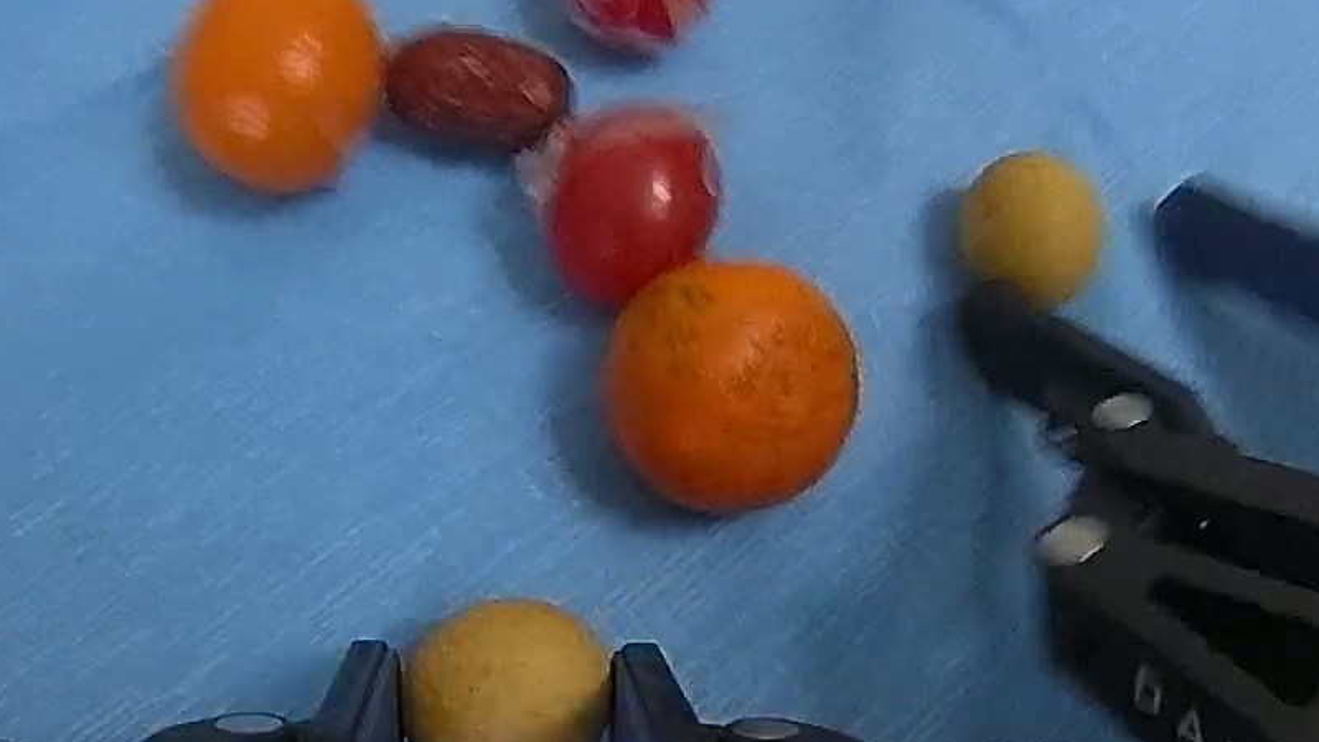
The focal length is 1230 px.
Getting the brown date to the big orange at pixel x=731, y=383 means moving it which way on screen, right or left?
Right
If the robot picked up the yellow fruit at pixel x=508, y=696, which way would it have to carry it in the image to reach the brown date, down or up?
Up
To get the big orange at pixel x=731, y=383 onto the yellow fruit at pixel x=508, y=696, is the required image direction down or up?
Down
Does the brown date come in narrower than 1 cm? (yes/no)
No
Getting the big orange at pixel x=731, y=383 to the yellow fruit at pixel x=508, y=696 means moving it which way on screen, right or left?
Left
